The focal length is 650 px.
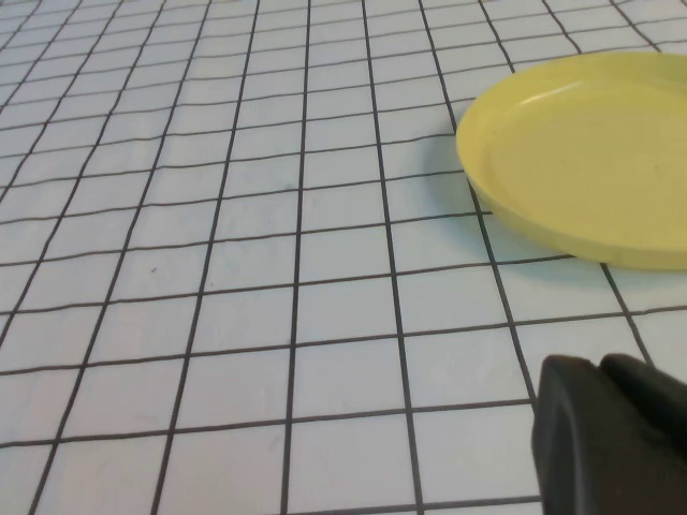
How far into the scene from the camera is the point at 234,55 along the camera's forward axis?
0.531m

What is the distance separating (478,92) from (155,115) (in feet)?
0.753

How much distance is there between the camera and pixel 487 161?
0.364 metres

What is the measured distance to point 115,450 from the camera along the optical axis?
0.268 meters

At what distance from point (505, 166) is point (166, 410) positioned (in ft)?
0.718

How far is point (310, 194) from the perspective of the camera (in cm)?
37.6

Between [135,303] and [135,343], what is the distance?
28mm

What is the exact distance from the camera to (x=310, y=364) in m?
0.284

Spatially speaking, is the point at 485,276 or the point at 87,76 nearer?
the point at 485,276

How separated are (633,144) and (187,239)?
0.820 ft

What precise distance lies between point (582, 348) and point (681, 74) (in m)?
0.214

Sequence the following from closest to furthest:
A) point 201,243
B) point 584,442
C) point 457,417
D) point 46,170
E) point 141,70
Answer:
point 584,442 → point 457,417 → point 201,243 → point 46,170 → point 141,70

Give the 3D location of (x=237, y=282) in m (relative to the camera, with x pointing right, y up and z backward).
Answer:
(-0.052, -0.008, -0.330)

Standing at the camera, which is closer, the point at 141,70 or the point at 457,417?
the point at 457,417

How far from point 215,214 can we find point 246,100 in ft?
0.437

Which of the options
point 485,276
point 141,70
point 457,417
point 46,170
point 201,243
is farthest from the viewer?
point 141,70

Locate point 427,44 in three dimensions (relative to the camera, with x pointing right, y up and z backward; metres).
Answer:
(0.067, 0.169, -0.495)

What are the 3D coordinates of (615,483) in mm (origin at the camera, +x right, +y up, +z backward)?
(29, -23, -69)

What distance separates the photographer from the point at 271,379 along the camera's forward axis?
0.281m

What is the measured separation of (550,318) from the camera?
28.1cm

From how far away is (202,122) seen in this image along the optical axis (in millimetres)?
456

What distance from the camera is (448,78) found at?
45.1 cm

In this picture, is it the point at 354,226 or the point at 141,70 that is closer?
the point at 354,226
